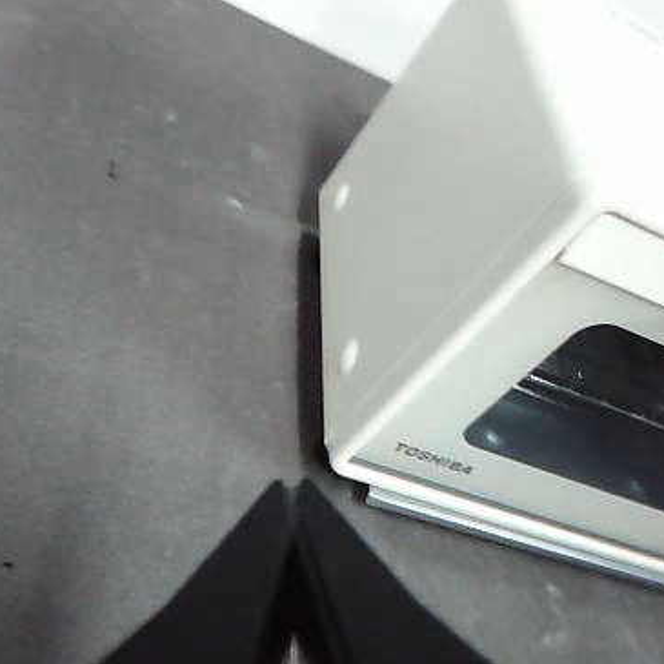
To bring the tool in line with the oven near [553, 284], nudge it right.
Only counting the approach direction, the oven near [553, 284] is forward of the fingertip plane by 17.2 cm.
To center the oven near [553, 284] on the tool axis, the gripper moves 9.1 cm right and 2.5 cm down.
